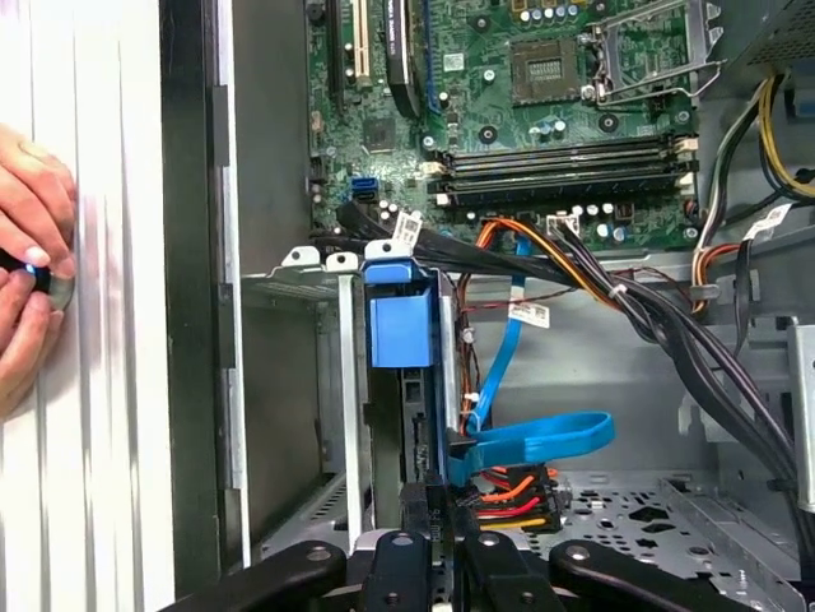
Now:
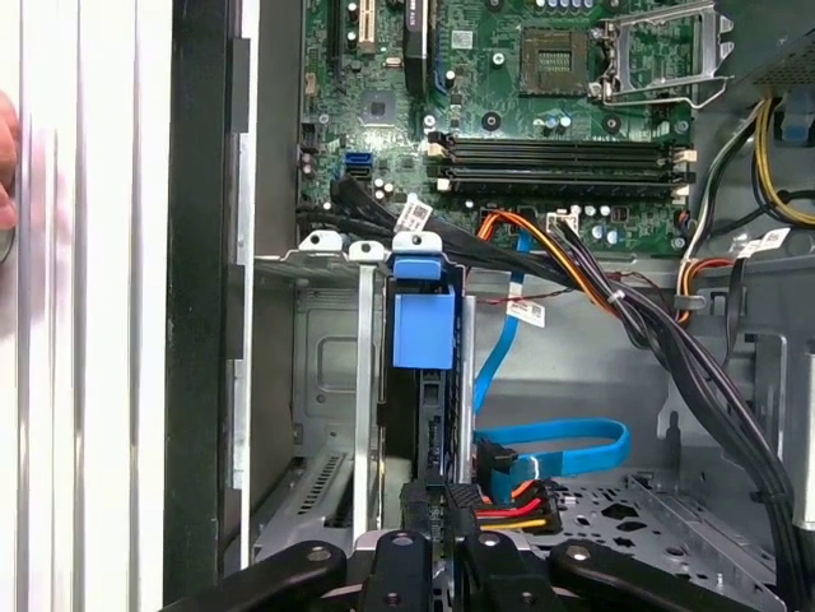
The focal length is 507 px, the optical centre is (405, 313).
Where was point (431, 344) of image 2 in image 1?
[407, 344]
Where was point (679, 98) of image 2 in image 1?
[673, 89]
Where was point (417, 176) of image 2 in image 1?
[420, 194]
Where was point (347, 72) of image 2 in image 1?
[348, 105]
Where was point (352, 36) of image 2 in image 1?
[349, 72]
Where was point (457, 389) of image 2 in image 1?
[439, 386]
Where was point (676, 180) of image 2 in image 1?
[680, 170]
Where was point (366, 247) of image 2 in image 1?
[341, 258]
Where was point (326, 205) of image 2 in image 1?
[337, 230]
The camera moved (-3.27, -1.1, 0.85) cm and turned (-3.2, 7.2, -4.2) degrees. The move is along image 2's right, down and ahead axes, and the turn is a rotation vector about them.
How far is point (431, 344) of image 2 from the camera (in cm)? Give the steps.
Match in image 1: (407, 344)
Lens distortion: small
Without the rotation = (407, 344) rotated by (3.2, -7.2, 4.2) degrees = (342, 313)
Disparity in x = 342 - 431 = -89 px
Pixels from centre = 342 - 405 = -63 px
Depth = (focal length * move right - pixels from centre * move ahead) / disparity = (507 * (-3.27) - (-63) * 0.85) / (-89) = (-1657.89 - (-53.55)) / (-89) = -1604.34 / (-89) = 18.0 cm
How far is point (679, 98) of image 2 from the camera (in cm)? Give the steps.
Match in image 1: (673, 89)
Lens distortion: small
Without the rotation = (673, 89) rotated by (3.2, -7.2, 4.2) degrees = (617, 86)
Disparity in x = 617 - 679 = -62 px
Pixels from centre = 617 - 405 = 212 px
Depth = (focal length * move right - pixels from centre * move ahead) / disparity = (507 * (-3.27) - 212 * 0.85) / (-62) = (-1657.89 - 180.2) / (-62) = -1838.09 / (-62) = 29.6 cm
